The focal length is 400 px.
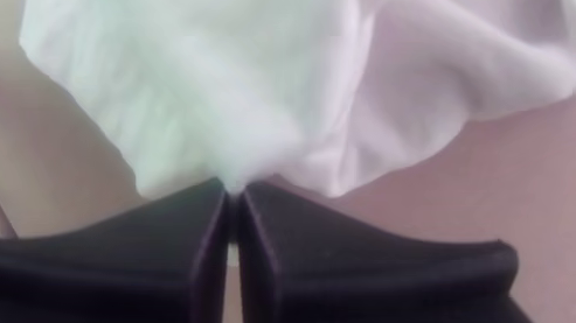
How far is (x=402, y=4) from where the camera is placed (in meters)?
0.121

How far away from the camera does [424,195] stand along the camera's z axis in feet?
0.521

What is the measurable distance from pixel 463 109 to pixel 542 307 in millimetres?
121

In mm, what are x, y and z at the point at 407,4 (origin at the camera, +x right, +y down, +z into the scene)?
(41, -50, 121)

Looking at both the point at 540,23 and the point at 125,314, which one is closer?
the point at 125,314

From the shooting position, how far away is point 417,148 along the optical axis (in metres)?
0.142

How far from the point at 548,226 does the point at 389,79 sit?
106 mm

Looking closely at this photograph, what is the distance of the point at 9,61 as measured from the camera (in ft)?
0.589

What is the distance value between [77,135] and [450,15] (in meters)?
0.177

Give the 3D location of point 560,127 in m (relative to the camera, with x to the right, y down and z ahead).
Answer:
(0.115, -0.007, 0.140)

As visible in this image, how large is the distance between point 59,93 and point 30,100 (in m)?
0.023

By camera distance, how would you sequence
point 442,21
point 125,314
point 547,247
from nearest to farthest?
point 125,314 → point 442,21 → point 547,247

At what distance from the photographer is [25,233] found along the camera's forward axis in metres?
0.215

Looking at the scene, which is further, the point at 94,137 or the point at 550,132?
the point at 94,137

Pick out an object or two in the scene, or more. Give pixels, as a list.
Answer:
- sleeve [202, 23]

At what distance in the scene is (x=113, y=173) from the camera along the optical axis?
7.26 inches

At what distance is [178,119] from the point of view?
0.384 feet

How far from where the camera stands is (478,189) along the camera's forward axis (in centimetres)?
15.4
